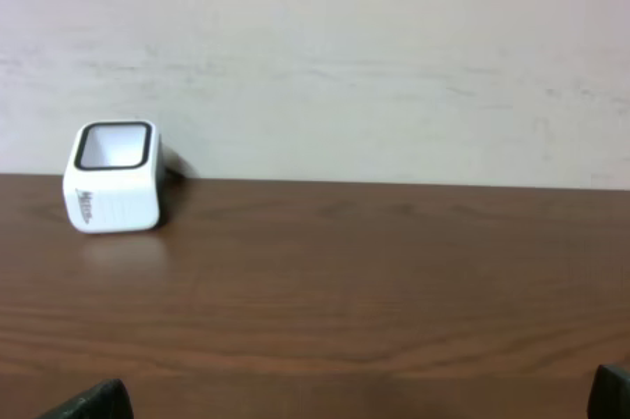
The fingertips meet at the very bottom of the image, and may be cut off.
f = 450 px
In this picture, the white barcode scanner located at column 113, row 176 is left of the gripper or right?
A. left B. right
A
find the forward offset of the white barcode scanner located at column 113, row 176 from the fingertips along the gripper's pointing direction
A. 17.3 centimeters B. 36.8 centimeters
B
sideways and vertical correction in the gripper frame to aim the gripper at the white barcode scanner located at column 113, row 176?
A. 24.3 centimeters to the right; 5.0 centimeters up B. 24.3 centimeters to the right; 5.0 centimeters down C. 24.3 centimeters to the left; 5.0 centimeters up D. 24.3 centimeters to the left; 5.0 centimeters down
D
